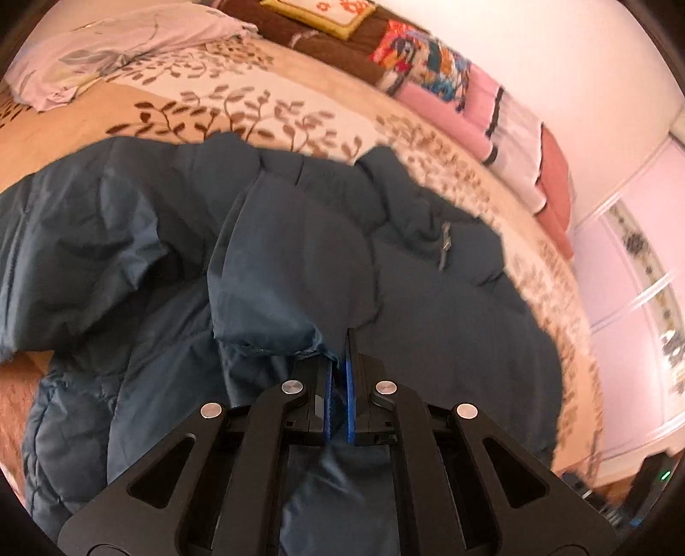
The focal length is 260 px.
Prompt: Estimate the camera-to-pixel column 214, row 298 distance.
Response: Pixel column 214, row 298 lies at roughly 122 millimeters from the camera.

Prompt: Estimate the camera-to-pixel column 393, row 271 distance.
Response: Pixel column 393, row 271 lies at roughly 215 millimeters from the camera.

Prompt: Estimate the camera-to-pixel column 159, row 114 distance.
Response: Pixel column 159, row 114 lies at roughly 218 millimeters from the camera.

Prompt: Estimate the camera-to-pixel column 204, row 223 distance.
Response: Pixel column 204, row 223 lies at roughly 149 millimeters from the camera.

